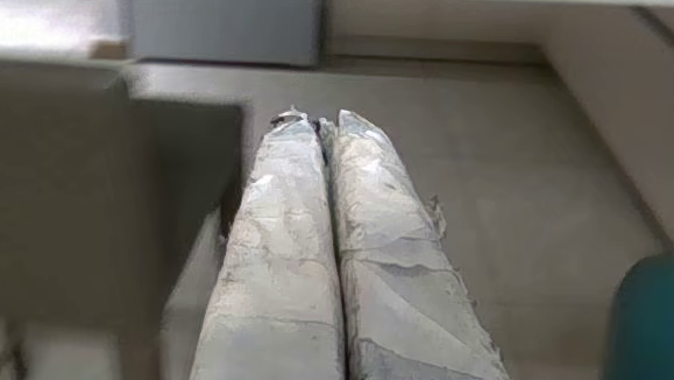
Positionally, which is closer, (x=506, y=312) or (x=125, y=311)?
(x=125, y=311)

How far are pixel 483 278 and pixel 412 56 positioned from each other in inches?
45.20

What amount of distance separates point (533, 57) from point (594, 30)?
0.459 metres

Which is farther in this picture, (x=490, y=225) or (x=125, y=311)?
(x=490, y=225)

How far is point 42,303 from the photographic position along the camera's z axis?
24.28 inches

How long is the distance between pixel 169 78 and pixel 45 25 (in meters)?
0.598

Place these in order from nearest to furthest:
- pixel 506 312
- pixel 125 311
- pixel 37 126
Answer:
pixel 37 126 → pixel 125 311 → pixel 506 312

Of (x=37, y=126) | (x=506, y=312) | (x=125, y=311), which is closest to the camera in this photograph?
(x=37, y=126)

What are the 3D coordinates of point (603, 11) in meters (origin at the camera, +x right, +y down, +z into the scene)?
(0.701, -0.476, 2.103)

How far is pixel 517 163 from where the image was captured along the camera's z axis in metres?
2.087

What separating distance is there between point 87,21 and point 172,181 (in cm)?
208.5

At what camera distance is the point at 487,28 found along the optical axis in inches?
102.75

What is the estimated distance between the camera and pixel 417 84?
8.101 feet

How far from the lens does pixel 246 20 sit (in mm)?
2448

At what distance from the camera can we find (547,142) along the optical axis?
7.174 ft

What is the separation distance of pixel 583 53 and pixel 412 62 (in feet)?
1.874

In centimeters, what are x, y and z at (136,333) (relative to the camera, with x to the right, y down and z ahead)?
(-17.3, 12.3, 63.5)

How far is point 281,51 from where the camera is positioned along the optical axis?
2.516 m

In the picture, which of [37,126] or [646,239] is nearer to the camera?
[37,126]

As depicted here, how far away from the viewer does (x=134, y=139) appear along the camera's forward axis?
1.722 ft

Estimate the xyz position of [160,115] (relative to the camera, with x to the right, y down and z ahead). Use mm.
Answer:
(-223, -92, 929)

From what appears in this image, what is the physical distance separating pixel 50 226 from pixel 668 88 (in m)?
1.499

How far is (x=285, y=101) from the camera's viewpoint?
2323 mm
